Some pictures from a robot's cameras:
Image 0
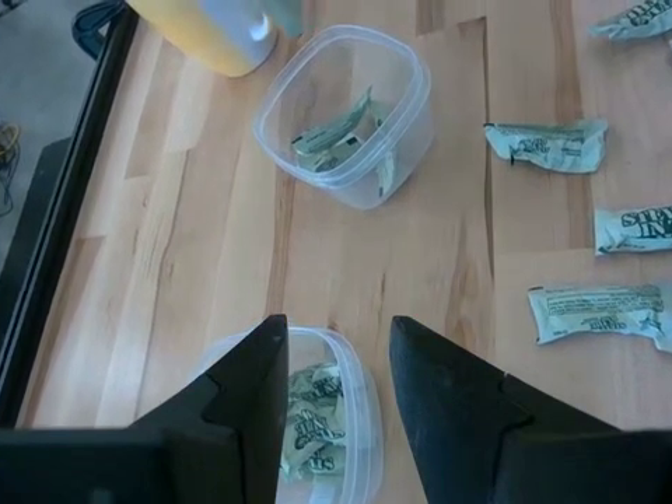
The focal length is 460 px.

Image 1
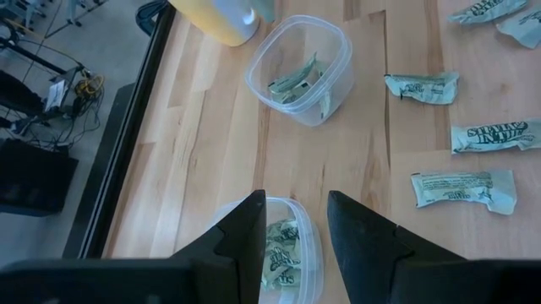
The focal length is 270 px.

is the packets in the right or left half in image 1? right
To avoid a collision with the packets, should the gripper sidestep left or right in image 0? left
